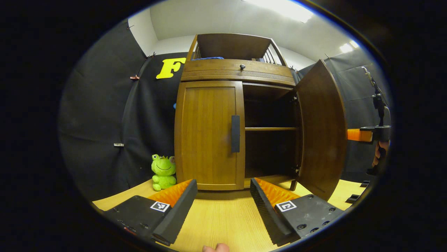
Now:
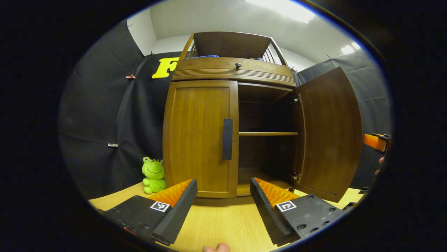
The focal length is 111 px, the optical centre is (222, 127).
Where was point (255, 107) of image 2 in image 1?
[257, 105]
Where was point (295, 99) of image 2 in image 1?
[294, 97]
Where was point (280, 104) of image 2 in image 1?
[281, 102]
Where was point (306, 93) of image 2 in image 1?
[301, 91]
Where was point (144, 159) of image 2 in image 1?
[153, 156]
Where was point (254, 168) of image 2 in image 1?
[260, 161]
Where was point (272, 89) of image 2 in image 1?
[273, 88]
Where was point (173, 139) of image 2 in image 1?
[184, 135]
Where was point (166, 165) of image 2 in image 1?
[177, 160]
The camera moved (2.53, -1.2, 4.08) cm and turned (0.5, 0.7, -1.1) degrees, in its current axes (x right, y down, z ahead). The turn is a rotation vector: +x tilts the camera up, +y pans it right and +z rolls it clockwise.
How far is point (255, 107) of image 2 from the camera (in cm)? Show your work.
Match in image 1: (257, 105)
Lens distortion: small
Corrected for the turn = (257, 105) rotated by (-0.5, -0.7, 1.1) degrees = (256, 107)
Parallax in x = 256 − 255 = 1 px, too small to triangulate
Depth ≈ 74.6 cm
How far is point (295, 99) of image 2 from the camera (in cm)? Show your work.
Match in image 1: (294, 97)
Lens distortion: too large to triangulate
Depth ≈ 39.6 cm
